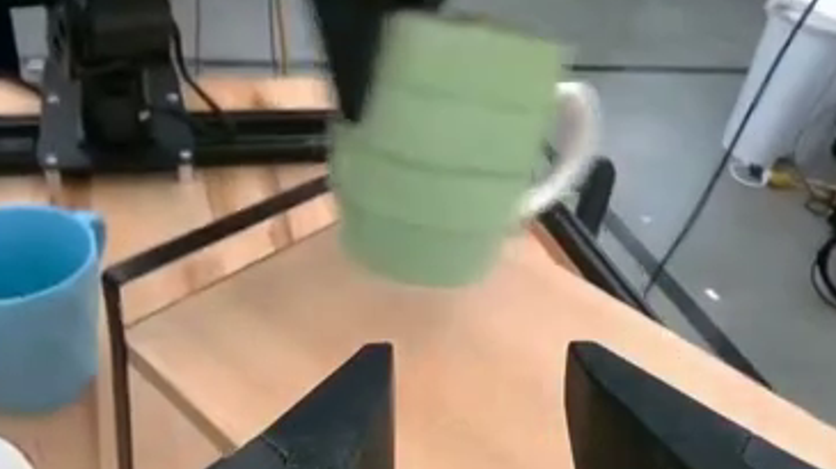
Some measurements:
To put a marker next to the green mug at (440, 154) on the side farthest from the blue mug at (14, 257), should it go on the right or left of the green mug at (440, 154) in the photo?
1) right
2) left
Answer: 1)
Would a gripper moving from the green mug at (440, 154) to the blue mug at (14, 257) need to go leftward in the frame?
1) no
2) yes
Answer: 2)
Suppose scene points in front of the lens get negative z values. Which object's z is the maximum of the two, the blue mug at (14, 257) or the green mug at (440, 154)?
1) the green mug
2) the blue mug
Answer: 1)
